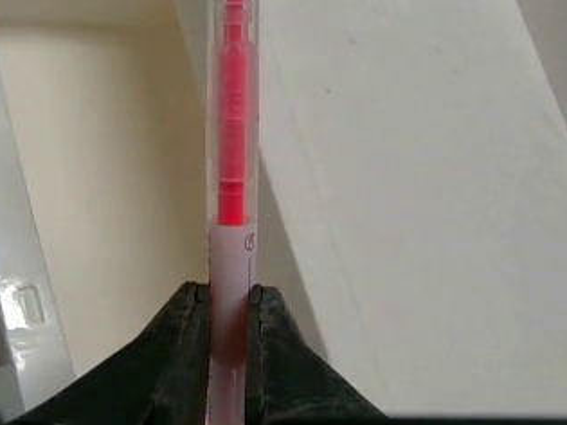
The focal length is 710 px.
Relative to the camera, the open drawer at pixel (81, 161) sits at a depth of 10.2 inches.
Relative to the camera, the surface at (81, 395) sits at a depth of 3.4 inches.
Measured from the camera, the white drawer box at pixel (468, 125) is 10.8 inches away.
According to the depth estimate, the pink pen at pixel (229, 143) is 5.4 inches from the camera.
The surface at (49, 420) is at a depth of 3.0 inches.
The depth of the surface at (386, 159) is 9.5 inches.
